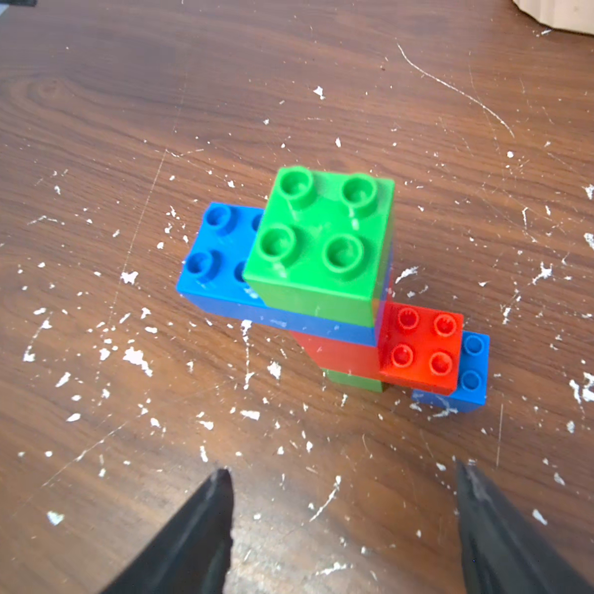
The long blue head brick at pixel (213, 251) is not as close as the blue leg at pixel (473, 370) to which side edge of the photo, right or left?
right
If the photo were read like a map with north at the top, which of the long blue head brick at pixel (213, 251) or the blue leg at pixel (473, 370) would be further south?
the blue leg
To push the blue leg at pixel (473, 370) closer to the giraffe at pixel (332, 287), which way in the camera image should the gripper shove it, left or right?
left
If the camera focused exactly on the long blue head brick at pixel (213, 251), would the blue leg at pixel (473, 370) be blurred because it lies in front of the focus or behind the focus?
behind the focus
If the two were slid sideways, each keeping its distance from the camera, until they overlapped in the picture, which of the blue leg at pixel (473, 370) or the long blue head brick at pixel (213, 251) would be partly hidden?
the blue leg
